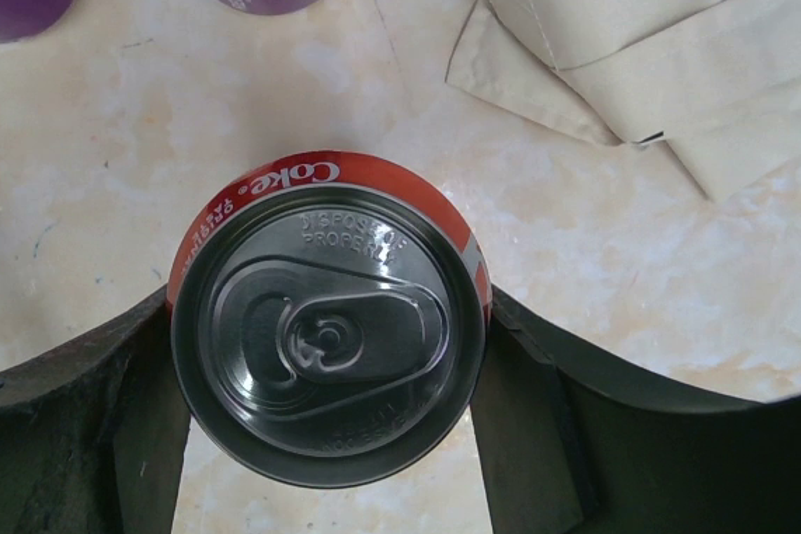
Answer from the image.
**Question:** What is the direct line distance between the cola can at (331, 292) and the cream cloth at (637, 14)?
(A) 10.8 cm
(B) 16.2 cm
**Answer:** B

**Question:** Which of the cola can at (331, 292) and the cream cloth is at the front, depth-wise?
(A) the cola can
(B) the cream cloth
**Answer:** A

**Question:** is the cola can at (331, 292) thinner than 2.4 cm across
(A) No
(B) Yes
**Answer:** A

